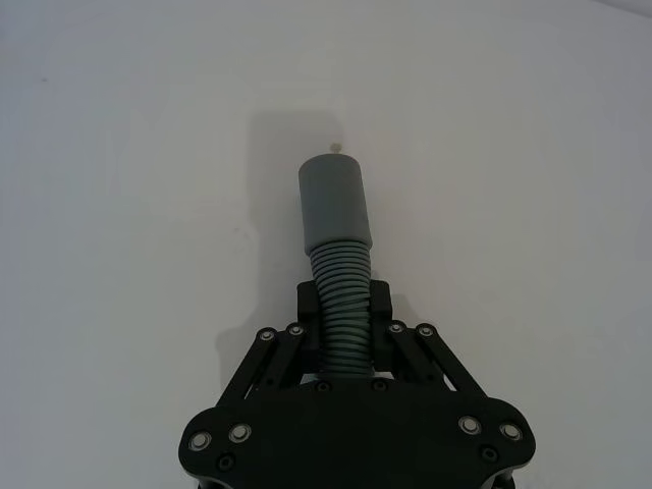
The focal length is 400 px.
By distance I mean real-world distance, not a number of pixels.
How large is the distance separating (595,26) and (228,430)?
0.29m

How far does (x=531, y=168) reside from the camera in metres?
0.21

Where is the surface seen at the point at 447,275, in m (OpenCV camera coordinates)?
(0.058, 0.015, 0.196)

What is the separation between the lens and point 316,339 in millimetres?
152

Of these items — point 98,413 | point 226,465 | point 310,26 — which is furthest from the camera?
point 310,26

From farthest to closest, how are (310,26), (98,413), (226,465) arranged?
(310,26), (98,413), (226,465)

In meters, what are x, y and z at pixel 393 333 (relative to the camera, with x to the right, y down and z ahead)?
(0.025, 0.033, 0.150)

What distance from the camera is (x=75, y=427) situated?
0.562 feet

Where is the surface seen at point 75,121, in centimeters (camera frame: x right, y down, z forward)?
(-13.4, -6.6, 21.1)

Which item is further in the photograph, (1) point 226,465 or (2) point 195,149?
(2) point 195,149

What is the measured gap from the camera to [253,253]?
196 mm

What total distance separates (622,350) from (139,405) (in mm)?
220

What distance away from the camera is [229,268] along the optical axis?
7.61 inches

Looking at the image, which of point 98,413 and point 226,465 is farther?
point 98,413

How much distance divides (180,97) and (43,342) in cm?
13.9

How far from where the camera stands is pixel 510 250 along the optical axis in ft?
0.65

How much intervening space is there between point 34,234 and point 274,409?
157 mm

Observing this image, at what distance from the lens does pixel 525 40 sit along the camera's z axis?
0.23 meters

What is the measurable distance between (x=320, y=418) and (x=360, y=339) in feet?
0.17

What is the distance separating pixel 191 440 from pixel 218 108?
16.7 centimetres

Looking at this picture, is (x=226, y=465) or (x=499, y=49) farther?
(x=499, y=49)

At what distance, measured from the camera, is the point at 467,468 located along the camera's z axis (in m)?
0.10

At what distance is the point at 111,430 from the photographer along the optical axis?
171 millimetres
